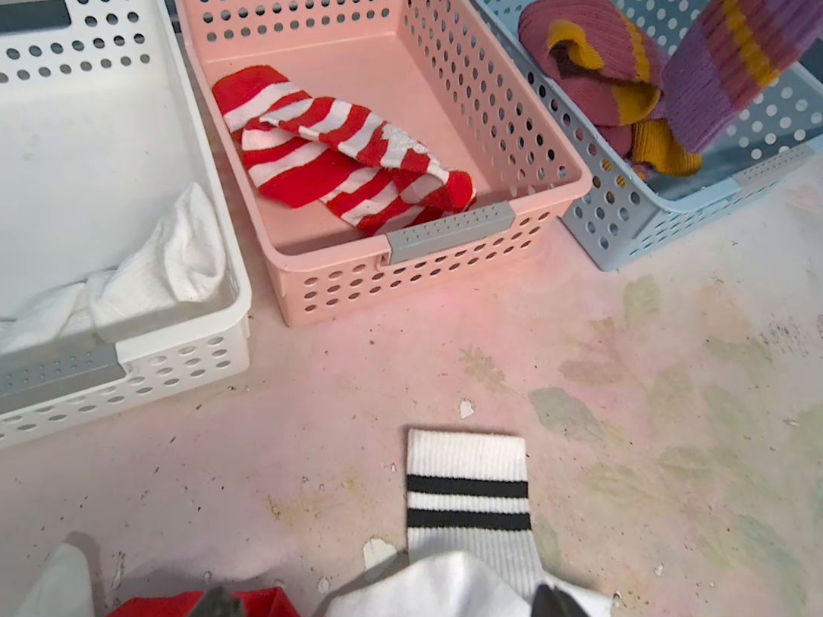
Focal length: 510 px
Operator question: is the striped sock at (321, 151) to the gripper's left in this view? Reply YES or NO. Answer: YES
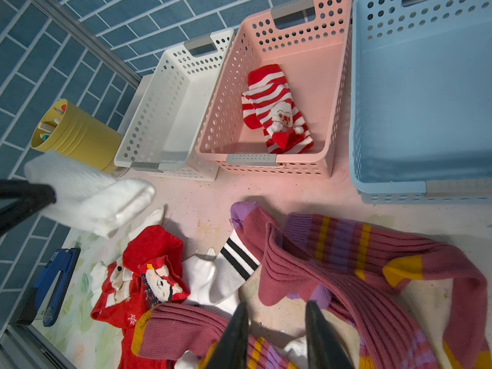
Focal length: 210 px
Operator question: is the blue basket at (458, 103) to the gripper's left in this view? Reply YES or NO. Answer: NO
